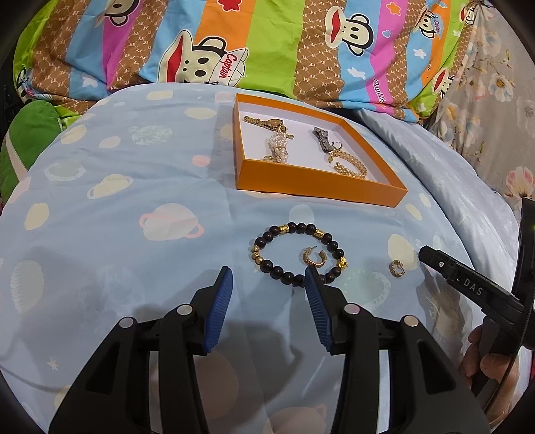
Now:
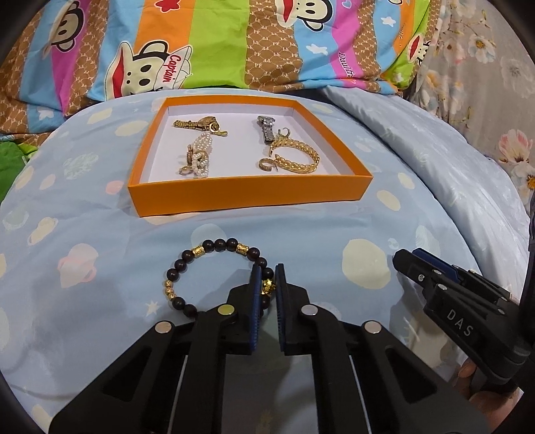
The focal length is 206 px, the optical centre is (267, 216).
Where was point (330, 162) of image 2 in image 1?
[373, 175]
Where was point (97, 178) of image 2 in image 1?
[178, 149]
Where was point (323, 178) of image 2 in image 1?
[374, 184]
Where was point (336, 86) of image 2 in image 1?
[369, 110]
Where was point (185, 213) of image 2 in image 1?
[278, 193]
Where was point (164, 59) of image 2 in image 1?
[221, 56]
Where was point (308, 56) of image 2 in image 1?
[349, 79]
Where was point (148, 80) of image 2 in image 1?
[204, 72]
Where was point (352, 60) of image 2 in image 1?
[385, 87]
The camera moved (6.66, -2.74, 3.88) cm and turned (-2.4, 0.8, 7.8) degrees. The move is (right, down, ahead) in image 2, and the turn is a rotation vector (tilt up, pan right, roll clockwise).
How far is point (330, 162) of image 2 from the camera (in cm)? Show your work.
Same point in image 1: (373, 175)
Lens distortion: too large to triangulate
Depth ~ 23.5 cm
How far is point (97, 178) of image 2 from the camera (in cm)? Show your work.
Same point in image 1: (178, 149)
Lens distortion: too large to triangulate
Depth ~ 15.6 cm
